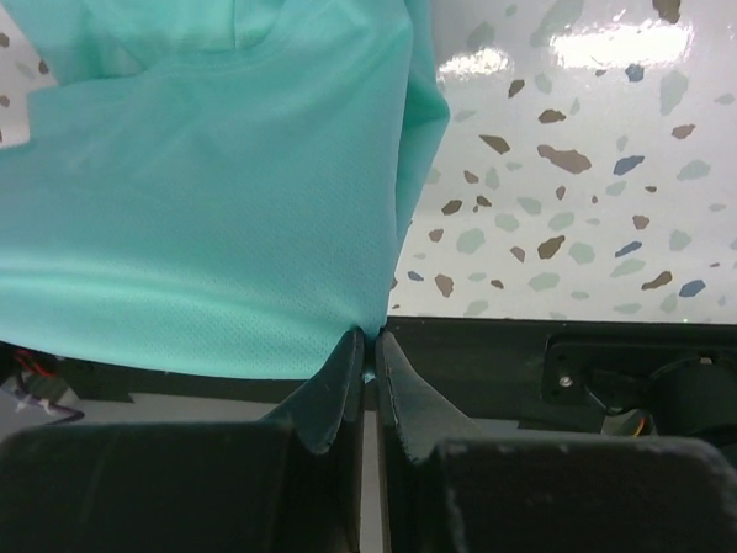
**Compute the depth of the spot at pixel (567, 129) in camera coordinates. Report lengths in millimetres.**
258 millimetres.

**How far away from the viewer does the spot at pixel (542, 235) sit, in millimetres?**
301 millimetres.

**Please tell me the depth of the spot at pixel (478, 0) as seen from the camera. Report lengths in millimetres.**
228 millimetres.

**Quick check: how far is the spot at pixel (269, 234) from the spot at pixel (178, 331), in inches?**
1.8 inches.

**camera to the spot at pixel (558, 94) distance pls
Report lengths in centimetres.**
24.8 centimetres.

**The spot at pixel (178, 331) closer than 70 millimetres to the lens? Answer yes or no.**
No.

